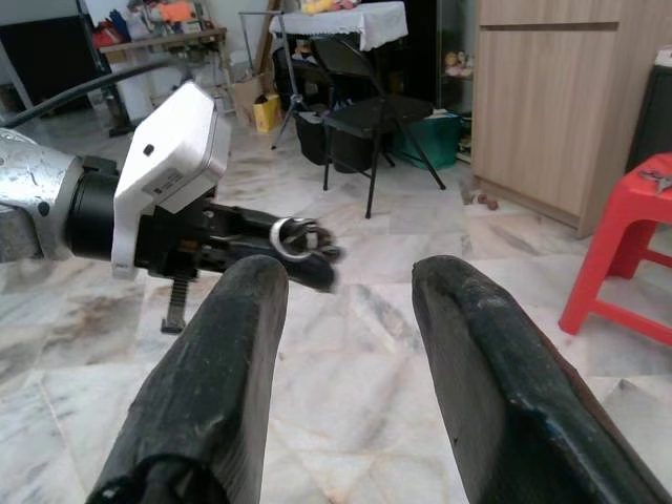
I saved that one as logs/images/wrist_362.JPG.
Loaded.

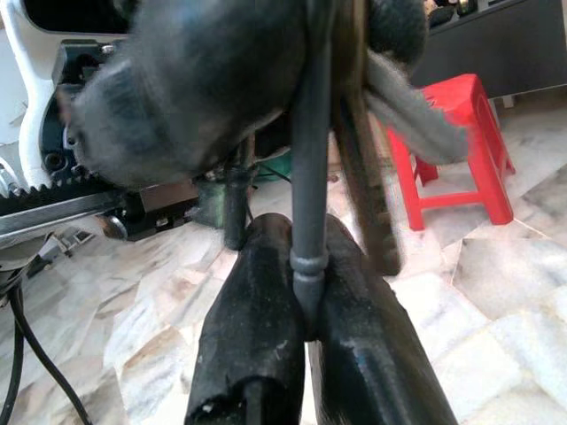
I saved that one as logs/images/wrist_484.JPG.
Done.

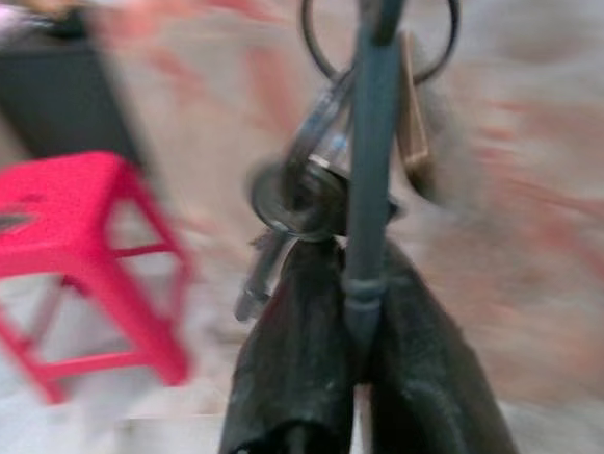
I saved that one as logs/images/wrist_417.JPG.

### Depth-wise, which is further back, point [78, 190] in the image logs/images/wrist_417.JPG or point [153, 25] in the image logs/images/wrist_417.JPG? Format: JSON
{"value": "point [78, 190] in the image logs/images/wrist_417.JPG"}

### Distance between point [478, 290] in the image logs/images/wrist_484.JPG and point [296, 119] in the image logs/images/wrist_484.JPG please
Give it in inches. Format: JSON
{"value_in": 44.8}

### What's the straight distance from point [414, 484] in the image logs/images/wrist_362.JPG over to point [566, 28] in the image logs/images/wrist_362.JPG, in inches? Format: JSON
{"value_in": 53.4}

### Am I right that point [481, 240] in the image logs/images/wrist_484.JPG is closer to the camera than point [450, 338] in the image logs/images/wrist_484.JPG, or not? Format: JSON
{"value": false}

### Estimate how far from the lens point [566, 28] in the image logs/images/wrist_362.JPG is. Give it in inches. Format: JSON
{"value_in": 50.9}

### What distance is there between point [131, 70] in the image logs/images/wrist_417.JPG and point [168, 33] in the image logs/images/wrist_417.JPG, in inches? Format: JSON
{"value_in": 1.8}

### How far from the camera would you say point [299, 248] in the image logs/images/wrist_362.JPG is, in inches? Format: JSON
{"value_in": 10.0}

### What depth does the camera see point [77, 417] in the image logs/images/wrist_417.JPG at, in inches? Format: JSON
{"value_in": 35.4}

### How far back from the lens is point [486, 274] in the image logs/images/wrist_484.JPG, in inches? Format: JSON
{"value_in": 41.3}

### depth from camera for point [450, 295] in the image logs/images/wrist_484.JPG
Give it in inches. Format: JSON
{"value_in": 41.5}

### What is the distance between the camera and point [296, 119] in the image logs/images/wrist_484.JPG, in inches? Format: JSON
{"value_in": 2.6}

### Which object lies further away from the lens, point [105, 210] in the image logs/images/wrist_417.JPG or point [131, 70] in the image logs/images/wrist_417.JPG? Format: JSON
{"value": "point [105, 210] in the image logs/images/wrist_417.JPG"}

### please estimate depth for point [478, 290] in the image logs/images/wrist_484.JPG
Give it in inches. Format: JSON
{"value_in": 40.2}

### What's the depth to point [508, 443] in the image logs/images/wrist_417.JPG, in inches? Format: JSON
{"value_in": 2.5}

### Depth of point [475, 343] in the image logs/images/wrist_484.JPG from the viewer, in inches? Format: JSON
{"value_in": 35.8}

